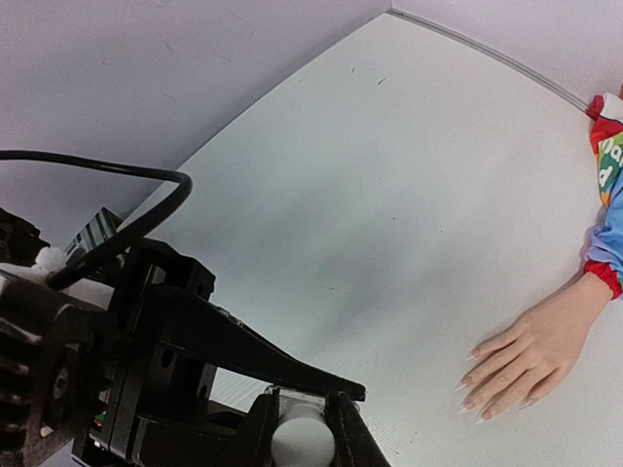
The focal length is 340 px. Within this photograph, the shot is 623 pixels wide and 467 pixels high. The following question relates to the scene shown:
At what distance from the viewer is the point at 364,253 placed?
15.94 inches

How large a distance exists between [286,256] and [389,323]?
0.511 feet

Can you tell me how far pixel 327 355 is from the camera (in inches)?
14.41

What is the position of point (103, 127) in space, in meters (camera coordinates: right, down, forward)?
(-0.312, -0.165, 0.439)

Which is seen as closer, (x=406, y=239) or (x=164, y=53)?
(x=406, y=239)

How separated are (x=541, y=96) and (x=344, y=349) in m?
0.501

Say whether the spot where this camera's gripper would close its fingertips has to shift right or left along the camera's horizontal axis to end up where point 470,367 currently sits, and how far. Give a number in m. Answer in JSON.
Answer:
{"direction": "right", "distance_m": 0.179}

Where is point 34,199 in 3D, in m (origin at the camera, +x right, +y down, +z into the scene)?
(-0.441, -0.056, 0.424)

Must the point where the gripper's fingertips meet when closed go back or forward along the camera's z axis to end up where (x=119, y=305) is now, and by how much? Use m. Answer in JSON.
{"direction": "forward", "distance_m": 0.019}

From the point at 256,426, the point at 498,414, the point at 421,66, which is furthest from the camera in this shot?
the point at 421,66

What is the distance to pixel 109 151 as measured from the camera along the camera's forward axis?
471 mm

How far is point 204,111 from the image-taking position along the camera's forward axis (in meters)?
0.545

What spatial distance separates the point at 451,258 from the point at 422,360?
0.408 ft

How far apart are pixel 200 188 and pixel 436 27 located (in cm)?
56.7

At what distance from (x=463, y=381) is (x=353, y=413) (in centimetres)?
29.9

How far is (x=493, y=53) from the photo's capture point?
50.2cm

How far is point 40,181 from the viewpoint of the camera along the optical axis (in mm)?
415

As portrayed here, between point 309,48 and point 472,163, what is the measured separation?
1.279 ft

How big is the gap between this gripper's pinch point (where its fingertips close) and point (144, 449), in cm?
6.5

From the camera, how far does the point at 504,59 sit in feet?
1.595

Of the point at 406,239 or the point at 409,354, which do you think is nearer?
the point at 409,354

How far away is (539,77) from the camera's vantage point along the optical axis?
1.485 ft

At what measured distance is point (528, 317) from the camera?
29.9 cm

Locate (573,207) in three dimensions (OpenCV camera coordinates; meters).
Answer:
(0.358, -0.036, 0.346)

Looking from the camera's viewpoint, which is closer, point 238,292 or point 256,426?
point 256,426

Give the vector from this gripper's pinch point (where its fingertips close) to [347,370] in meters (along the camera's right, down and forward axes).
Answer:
(0.045, 0.101, 0.259)

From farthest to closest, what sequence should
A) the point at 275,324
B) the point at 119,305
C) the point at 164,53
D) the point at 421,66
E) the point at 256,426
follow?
the point at 421,66, the point at 164,53, the point at 275,324, the point at 119,305, the point at 256,426
